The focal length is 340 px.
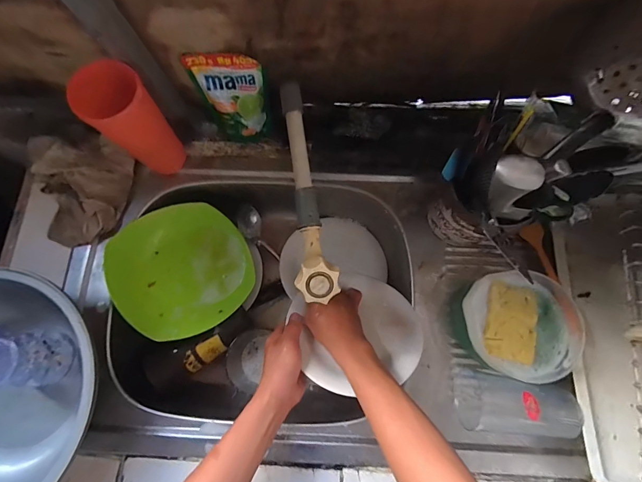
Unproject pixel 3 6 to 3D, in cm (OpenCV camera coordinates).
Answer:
(-37.9, -28.0, 38.7)

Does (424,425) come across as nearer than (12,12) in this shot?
Yes

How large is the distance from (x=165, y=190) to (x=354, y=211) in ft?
1.140

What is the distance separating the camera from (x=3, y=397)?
18.55 inches

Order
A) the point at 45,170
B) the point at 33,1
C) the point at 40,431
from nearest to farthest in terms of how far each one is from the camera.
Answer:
the point at 33,1 → the point at 40,431 → the point at 45,170

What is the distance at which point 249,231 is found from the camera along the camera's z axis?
0.618 meters

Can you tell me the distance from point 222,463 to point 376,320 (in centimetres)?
28.0

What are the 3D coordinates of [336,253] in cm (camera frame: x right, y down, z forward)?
(3.0, 2.4, 66.8)

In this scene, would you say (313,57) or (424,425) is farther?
(313,57)

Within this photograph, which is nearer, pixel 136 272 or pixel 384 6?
pixel 384 6

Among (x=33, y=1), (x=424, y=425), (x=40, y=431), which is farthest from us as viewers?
(x=40, y=431)

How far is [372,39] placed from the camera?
1.410 ft

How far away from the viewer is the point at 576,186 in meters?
0.399

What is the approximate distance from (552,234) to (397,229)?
23.5 centimetres

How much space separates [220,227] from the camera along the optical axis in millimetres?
598

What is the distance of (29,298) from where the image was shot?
492mm

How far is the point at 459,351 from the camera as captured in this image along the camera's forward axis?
0.513 meters

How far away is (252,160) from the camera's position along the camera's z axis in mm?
591

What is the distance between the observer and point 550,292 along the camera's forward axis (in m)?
0.497

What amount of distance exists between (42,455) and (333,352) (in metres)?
0.416

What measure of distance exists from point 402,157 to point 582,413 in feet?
1.428

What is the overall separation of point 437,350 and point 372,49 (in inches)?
17.18

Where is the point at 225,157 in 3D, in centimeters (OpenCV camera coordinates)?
(-17.0, -14.8, 59.2)
